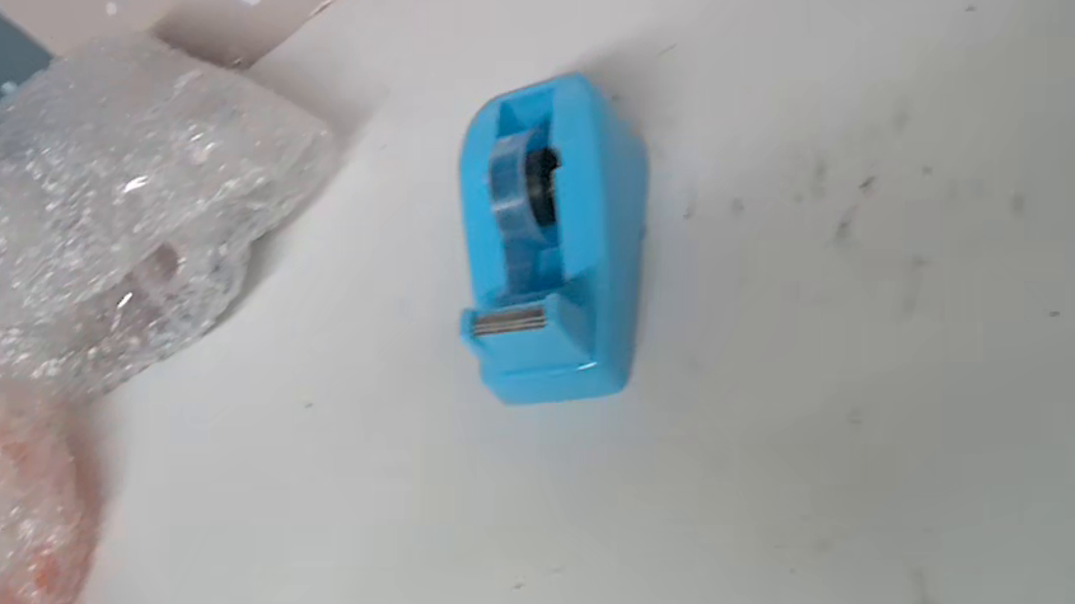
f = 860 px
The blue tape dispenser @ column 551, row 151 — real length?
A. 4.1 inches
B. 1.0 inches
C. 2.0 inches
A
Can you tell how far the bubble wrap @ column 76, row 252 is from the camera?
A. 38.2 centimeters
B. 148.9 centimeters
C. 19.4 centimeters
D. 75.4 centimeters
A
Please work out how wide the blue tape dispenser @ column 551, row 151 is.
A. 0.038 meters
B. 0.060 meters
B
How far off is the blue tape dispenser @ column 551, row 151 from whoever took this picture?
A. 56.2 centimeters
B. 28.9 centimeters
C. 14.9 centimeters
B
